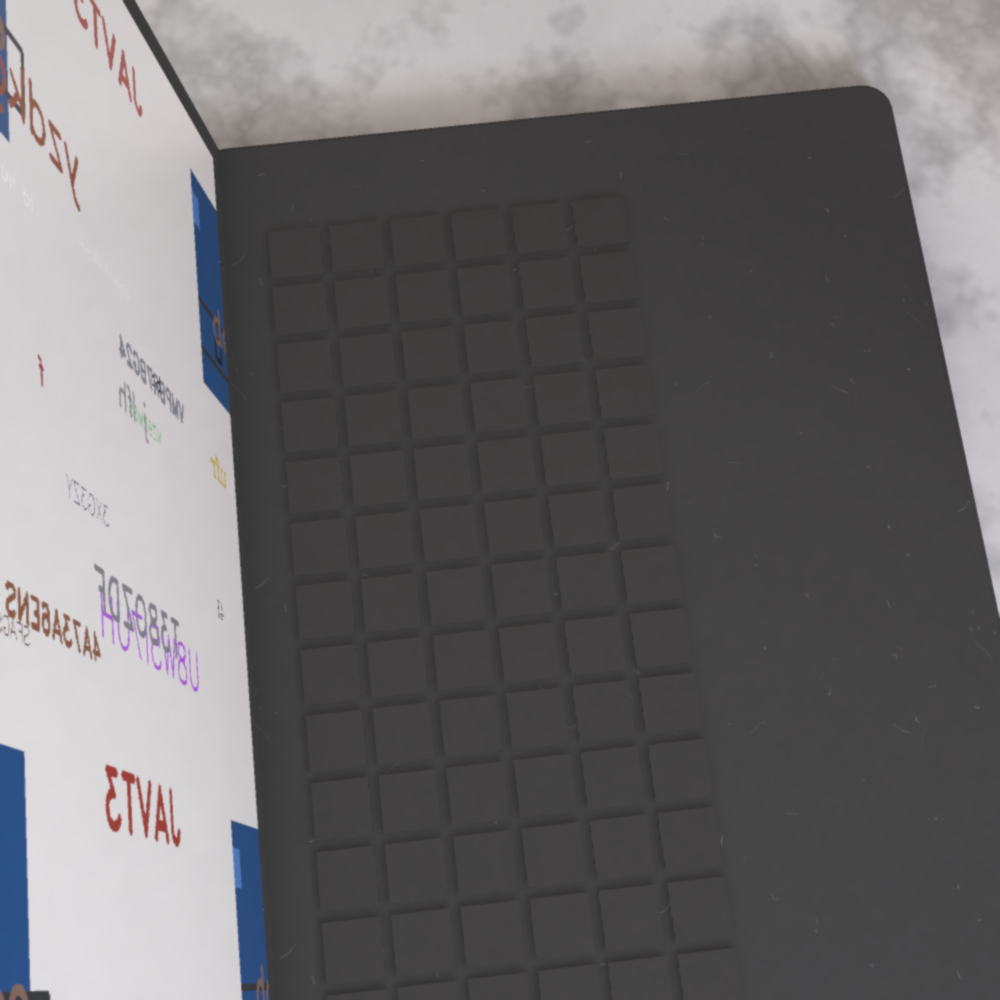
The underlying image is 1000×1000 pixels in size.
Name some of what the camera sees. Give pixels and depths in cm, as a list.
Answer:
- laptop (479, 555): 46.3 cm

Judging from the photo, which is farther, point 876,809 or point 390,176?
point 390,176

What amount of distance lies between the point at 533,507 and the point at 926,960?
16.6cm

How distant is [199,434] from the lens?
0.43m

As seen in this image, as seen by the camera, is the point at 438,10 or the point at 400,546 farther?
the point at 438,10

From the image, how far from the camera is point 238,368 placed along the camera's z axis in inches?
18.93

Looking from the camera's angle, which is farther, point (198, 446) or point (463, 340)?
point (463, 340)

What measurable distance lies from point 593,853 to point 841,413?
5.92 inches

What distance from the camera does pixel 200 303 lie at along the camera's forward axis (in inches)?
17.74

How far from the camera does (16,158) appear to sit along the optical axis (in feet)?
1.04

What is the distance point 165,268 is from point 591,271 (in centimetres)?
13.7

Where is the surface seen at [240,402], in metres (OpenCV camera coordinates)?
(-0.078, -0.029, 0.478)

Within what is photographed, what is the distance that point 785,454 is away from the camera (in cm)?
47.3

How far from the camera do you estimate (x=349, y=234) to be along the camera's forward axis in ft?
1.62

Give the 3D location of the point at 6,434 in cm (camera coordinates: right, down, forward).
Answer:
(-9.0, -1.2, 29.1)

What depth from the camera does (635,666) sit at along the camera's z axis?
1.489 ft

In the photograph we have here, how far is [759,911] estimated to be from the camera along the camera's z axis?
434 millimetres

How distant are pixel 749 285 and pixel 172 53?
206 mm
